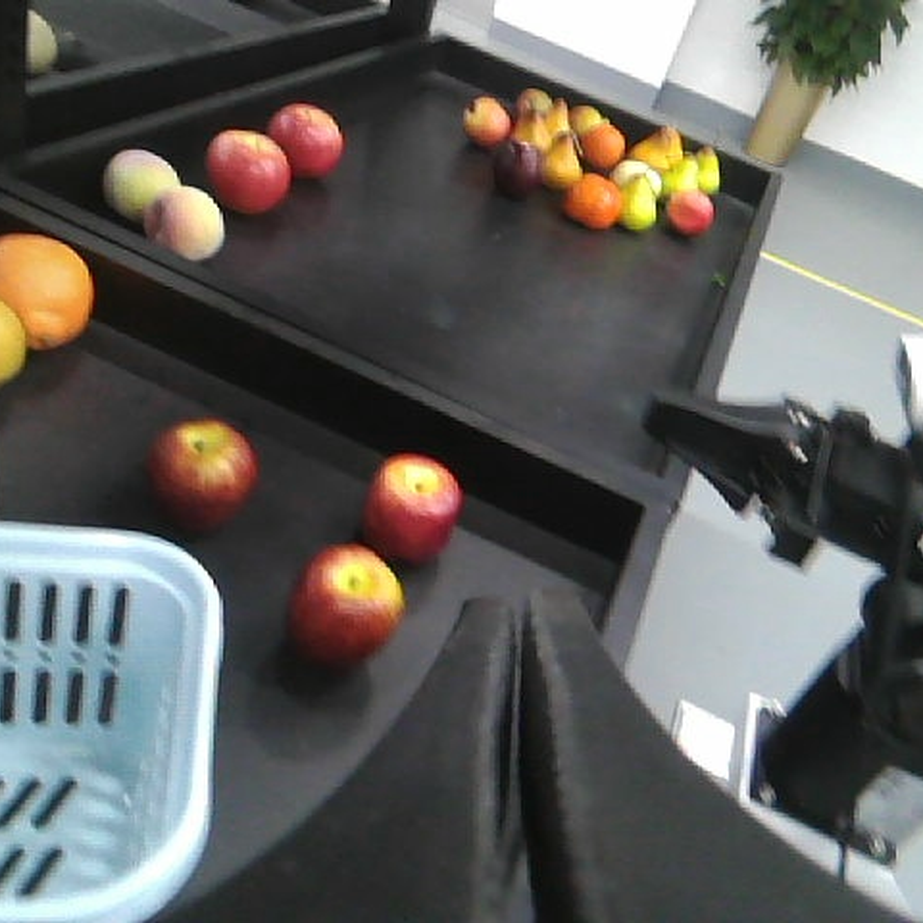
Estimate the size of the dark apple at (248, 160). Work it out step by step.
True size: about 9.7 cm
Endpoints: (248, 131), (248, 212)
Size in pixels = 212 - 131 = 81 px
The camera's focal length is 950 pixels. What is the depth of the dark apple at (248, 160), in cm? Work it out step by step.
Depth = focal length * true size / size in pixels = 950 * 9.7 / 81 = 113.8 cm
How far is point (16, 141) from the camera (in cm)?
90.8
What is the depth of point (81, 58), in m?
1.321
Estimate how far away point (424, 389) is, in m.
0.826
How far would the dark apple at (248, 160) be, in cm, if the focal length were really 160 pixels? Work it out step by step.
Depth = focal length * true size / size in pixels = 160 * 9.7 / 81 = 19.2 cm
